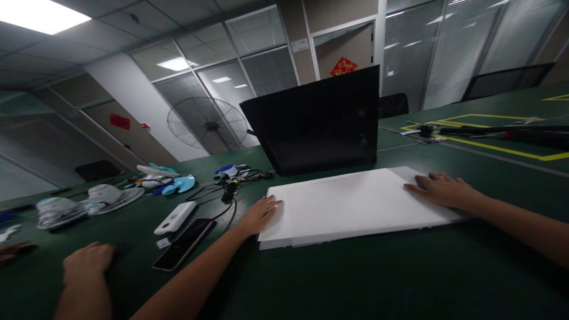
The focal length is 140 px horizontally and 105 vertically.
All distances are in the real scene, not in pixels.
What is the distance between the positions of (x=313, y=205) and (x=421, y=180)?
0.322 m

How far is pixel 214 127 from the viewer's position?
1.734 metres

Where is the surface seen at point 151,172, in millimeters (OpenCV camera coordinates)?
(-884, 119, 898)

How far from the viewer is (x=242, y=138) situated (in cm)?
335.5

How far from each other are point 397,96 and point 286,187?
6.388 ft

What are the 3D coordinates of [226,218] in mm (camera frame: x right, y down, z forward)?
(-205, 264, 468)

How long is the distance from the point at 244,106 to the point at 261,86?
2.825m

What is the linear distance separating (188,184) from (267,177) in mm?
480

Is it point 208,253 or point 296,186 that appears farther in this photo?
point 296,186

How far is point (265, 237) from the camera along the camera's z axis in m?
0.346

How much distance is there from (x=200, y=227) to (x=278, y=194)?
274 millimetres

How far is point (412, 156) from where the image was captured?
56.9cm

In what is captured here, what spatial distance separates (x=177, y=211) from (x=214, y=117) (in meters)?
1.496

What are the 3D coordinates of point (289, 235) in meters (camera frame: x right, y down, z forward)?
(0.004, 0.244, 0.334)

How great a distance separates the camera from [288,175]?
2.067 feet

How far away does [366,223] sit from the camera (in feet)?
1.032

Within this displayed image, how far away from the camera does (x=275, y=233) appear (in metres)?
0.350

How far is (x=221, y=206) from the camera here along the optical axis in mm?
532

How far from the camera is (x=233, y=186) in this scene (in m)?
0.650
